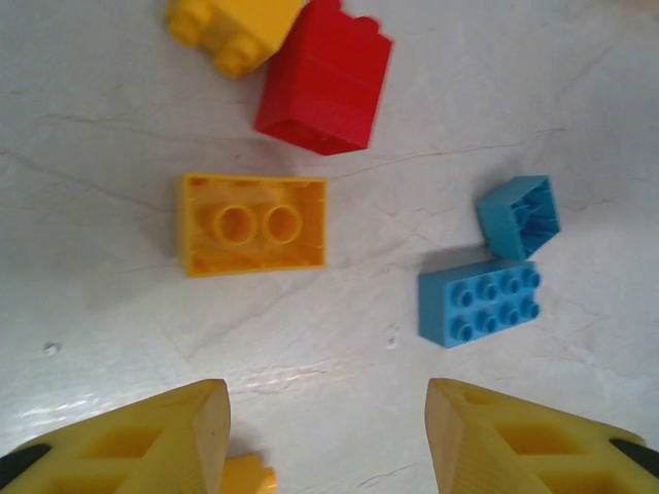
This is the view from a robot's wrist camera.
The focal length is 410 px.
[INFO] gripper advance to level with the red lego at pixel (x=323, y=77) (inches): 2.7
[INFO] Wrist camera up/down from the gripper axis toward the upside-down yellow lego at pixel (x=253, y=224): up
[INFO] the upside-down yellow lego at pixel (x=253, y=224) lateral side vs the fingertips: left
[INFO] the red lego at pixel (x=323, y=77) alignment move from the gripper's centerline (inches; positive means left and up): +0.0, +2.6
